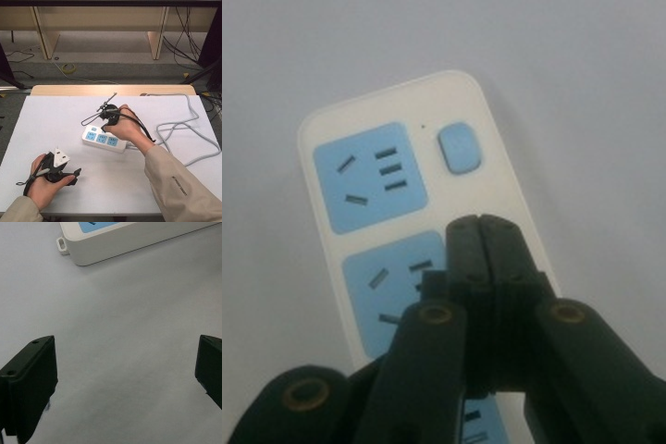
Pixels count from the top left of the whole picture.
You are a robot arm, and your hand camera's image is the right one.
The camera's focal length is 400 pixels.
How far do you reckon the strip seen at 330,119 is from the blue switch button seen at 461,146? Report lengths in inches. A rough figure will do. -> 2 inches
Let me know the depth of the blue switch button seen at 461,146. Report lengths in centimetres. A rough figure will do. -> 14 centimetres
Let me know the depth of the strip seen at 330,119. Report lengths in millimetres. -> 148 millimetres
